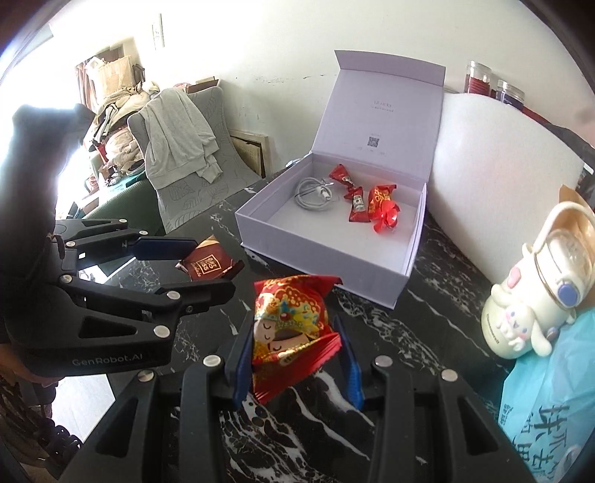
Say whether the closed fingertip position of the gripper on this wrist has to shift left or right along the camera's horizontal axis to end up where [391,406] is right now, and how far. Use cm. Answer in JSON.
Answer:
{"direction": "right", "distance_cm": 2.8}

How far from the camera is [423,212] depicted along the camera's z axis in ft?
0.899

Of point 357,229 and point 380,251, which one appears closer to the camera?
point 380,251

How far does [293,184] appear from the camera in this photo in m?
0.386

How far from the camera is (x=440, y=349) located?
205 mm

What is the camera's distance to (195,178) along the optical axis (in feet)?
2.829

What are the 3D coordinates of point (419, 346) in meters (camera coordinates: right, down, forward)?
(0.136, 0.098, 0.212)

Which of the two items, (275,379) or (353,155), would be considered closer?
(275,379)

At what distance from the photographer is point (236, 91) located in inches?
33.25

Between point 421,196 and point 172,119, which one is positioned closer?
point 421,196

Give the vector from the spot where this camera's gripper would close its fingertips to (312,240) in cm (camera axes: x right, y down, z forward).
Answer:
(1.6, -5.4, 11.3)

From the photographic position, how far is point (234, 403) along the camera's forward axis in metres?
0.065

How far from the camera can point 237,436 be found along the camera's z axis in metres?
0.161

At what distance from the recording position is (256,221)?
0.269 metres

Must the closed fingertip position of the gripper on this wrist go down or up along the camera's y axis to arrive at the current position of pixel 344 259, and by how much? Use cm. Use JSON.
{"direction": "up", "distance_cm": 3.4}

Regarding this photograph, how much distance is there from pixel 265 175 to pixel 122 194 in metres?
0.700

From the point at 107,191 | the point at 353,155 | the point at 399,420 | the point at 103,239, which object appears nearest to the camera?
the point at 399,420

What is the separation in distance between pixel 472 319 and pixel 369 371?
0.251m

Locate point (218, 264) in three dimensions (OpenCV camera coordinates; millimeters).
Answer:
(-56, 5, 159)

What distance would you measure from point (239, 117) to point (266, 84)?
28.5cm

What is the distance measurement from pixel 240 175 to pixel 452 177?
869mm

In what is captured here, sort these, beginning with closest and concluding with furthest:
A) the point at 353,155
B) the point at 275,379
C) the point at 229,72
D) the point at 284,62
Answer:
the point at 275,379 < the point at 353,155 < the point at 284,62 < the point at 229,72

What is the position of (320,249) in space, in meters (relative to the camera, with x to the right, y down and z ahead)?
(0.026, -0.008, 0.244)

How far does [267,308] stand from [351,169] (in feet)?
1.172

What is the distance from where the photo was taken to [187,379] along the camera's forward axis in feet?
0.211

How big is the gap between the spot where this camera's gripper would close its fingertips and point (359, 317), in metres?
0.137

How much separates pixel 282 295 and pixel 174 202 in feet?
2.925
